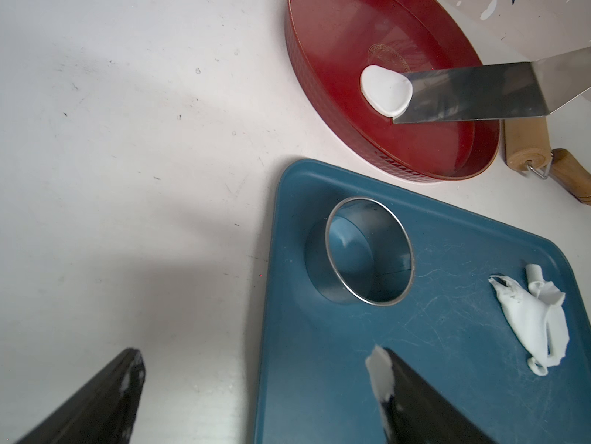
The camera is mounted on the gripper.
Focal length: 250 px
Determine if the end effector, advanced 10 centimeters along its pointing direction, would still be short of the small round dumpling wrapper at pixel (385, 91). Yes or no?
Yes

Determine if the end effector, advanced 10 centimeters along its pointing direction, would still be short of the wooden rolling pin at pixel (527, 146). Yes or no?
Yes

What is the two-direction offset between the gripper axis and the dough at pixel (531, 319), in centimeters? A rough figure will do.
right by 25; down by 10

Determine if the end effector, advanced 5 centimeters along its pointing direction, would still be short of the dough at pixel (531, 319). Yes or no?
Yes

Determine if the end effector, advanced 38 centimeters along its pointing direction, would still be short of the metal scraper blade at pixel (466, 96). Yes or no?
No

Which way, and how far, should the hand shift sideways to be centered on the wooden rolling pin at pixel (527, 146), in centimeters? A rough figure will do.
right by 34

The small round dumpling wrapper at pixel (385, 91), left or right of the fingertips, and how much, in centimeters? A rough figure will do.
right by 14

